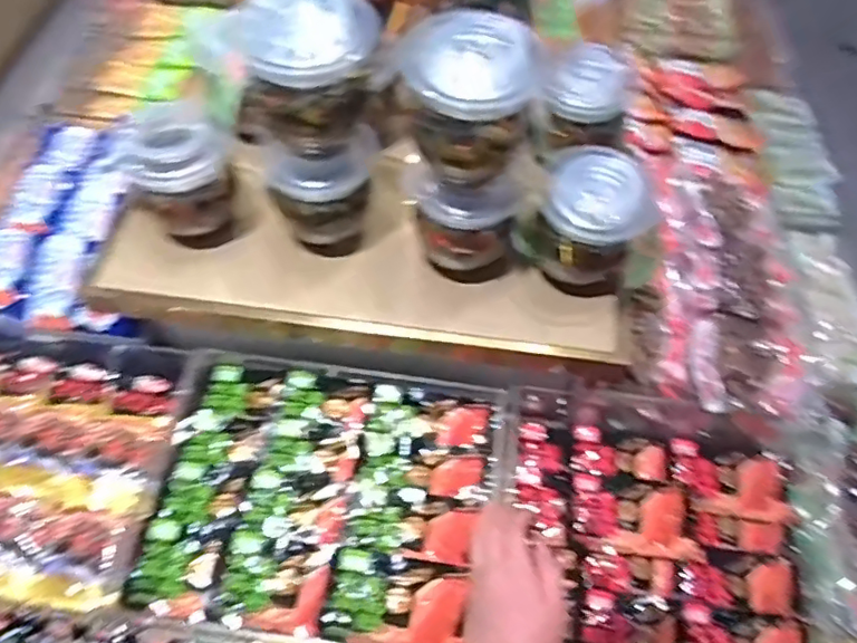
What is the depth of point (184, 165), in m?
0.525
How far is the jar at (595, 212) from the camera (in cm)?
53.7
